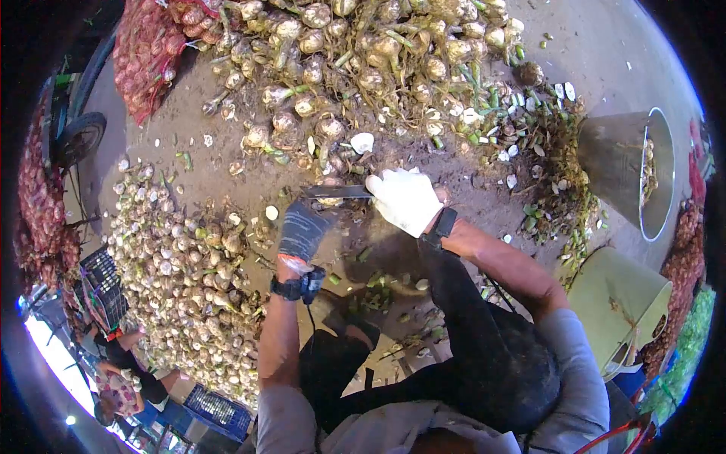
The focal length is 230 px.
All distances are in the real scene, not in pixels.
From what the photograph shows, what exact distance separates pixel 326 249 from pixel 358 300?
177mm

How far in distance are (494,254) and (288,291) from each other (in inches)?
13.07

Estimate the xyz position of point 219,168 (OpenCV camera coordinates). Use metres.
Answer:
(-0.418, -0.182, 0.543)

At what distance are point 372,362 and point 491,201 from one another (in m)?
0.662

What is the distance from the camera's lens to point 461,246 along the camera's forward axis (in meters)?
0.331

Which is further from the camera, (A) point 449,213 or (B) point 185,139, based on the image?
(B) point 185,139

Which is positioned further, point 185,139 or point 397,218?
point 185,139

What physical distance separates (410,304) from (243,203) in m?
0.557

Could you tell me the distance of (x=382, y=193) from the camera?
1.097 ft

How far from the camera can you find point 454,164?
502 mm

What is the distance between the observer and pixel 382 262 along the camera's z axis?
2.001 ft

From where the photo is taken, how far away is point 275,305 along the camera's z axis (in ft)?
1.098

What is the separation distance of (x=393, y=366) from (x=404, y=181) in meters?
0.706

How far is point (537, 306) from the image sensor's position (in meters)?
0.272

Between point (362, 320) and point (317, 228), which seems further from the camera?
point (362, 320)

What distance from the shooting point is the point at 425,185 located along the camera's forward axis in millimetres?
352

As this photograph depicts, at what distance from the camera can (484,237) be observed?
1.097ft

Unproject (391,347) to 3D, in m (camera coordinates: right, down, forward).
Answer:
(0.082, 0.400, 0.744)

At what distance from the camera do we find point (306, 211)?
1.198ft

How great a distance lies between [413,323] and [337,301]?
0.251m

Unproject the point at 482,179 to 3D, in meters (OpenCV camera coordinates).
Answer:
(0.282, -0.132, 0.511)
